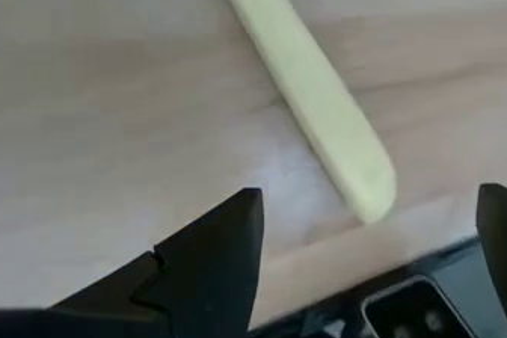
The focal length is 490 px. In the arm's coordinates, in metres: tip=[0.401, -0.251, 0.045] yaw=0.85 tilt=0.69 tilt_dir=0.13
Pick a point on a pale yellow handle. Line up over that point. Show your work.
Pale yellow handle: at (332, 119)
Where the gripper would land: (289, 110)
Gap right in the image ~ 0.012 m
Gap up in the image ~ -0.006 m
Image right, in the arm's axes = (cos(yaw), sin(yaw)) = (cos(0.85), sin(0.85)) = (0.660, 0.751)
Image up, in the arm's axes = (-sin(yaw), cos(yaw)) = (-0.751, 0.660)
Move = gap right * image right + gap up * image up = 0.012 * (0.660, 0.751) + (-0.006) * (-0.751, 0.660) = (0.012, 0.005) m
Target = tip + move = (0.401, -0.251) + (0.012, 0.005) = (0.413, -0.246) m
Distance to move = sqrt(0.012**2 + 0.005**2) = 0.013 m
Lined up before the move (within 0.02 m)? 0.013 < 0.02, so yes
